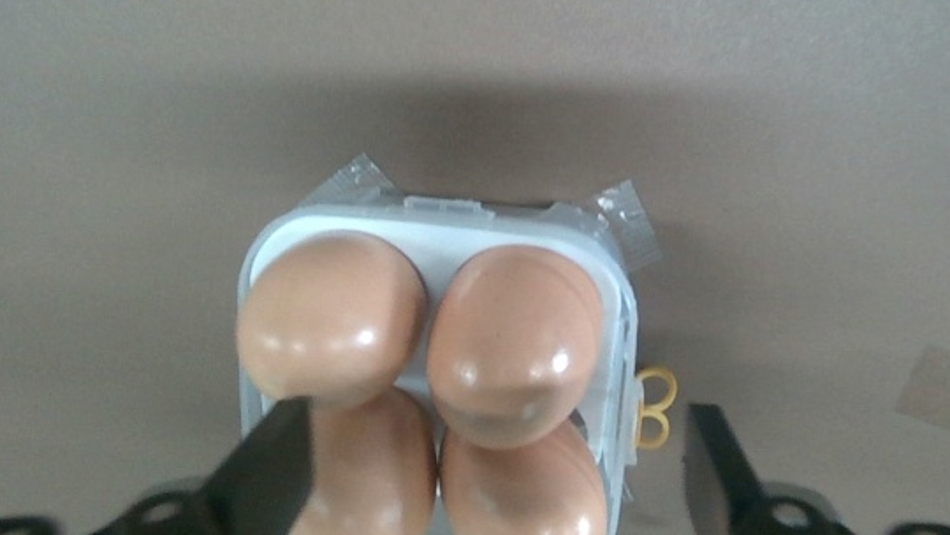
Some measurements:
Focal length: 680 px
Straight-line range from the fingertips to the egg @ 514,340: 27 mm.
